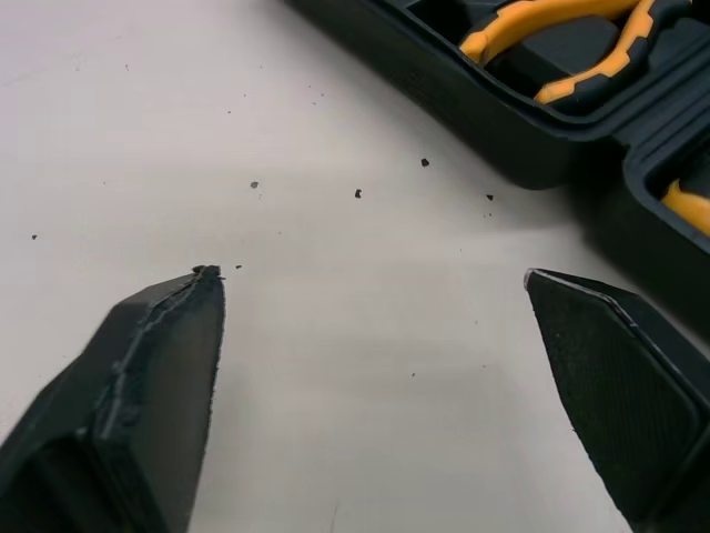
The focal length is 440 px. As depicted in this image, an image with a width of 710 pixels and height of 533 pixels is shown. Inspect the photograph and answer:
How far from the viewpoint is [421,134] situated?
0.162 metres

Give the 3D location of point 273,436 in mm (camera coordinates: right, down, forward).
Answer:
(-20, 42, 107)

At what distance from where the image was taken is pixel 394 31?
161mm

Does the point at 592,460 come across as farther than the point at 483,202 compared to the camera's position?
No

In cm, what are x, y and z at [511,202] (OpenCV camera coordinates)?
(5.2, -2.1, 14.5)

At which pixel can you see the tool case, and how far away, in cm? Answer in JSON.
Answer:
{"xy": [521, 134], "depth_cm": 13.7}

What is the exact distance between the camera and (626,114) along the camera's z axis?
0.128 m

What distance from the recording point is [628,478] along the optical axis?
67mm

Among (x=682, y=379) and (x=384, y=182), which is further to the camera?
(x=384, y=182)

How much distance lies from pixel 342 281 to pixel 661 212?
0.292 ft

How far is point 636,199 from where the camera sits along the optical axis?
11.5cm

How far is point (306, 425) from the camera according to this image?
4.31 inches

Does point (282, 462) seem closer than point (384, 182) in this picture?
Yes

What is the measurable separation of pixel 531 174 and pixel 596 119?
0.082 feet

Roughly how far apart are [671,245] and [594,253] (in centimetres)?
2.2

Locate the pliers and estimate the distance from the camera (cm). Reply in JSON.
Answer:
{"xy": [513, 23], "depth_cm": 15.1}

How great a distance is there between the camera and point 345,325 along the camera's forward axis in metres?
0.124

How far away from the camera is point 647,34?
143mm

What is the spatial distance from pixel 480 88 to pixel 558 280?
0.261 feet
